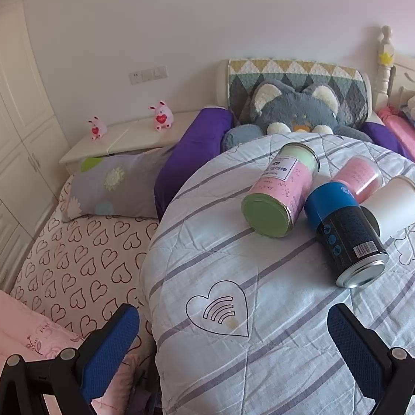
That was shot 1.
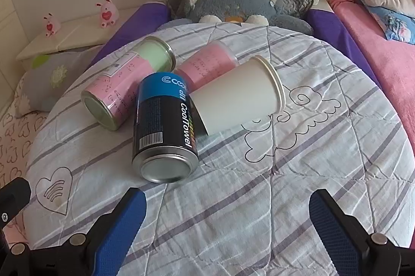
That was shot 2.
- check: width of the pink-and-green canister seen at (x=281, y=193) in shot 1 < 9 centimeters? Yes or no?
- Yes.
